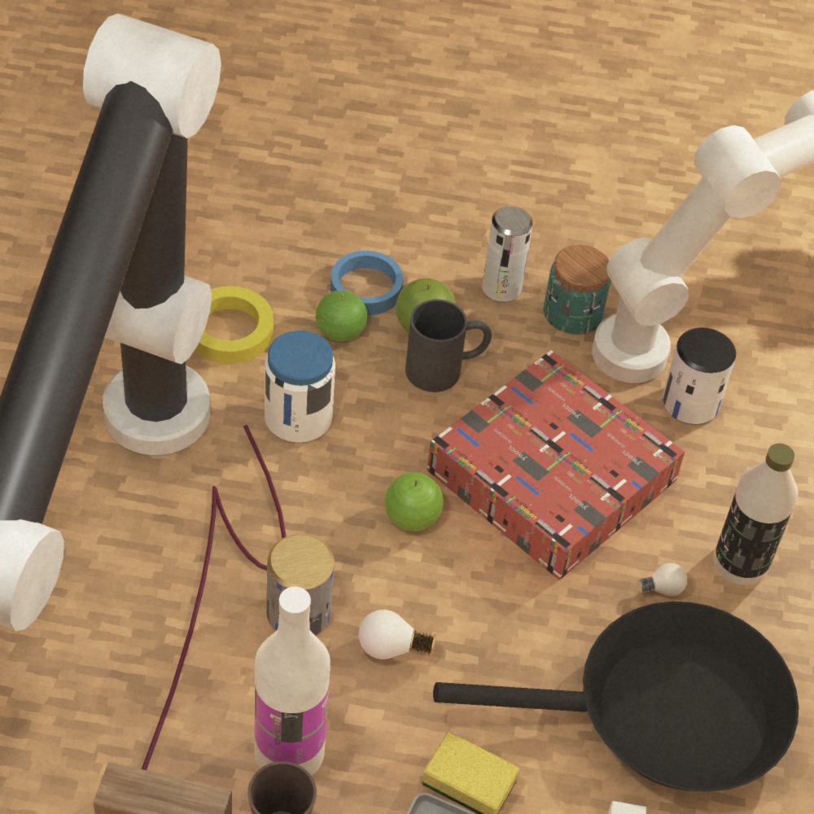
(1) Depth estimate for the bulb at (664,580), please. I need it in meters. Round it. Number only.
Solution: 2.1
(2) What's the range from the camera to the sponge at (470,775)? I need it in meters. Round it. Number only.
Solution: 1.9
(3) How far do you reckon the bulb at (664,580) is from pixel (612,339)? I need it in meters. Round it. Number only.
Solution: 0.4
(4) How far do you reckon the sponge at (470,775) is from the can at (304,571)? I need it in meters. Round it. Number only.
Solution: 0.3
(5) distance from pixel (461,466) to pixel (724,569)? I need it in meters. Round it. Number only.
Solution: 0.3
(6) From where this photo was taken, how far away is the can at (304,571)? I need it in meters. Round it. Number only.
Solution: 2.0
